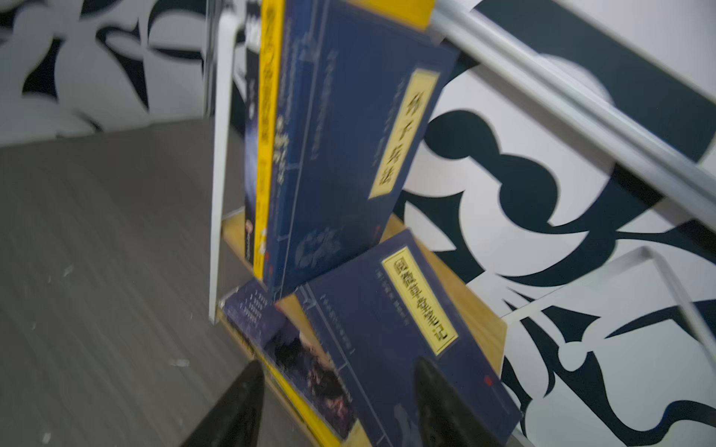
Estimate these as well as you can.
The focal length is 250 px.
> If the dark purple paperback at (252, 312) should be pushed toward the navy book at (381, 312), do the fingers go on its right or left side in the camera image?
left
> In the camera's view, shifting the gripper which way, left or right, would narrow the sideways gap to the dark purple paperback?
left
